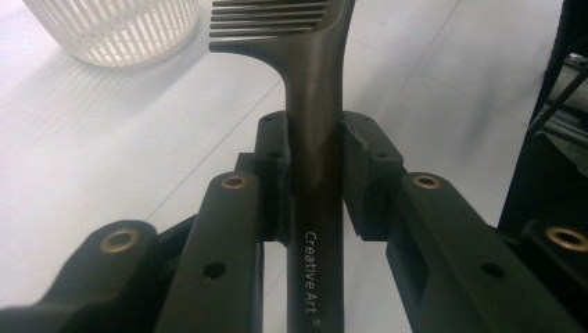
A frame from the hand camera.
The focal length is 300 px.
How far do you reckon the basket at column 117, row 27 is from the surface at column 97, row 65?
about 2.2in
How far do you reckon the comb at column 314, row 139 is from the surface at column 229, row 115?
about 6.3in
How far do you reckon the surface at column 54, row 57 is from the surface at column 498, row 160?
about 15.1in
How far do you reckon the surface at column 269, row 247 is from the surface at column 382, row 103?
about 6.1in
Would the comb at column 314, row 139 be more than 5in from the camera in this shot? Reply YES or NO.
NO
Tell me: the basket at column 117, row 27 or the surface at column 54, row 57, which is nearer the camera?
the basket at column 117, row 27
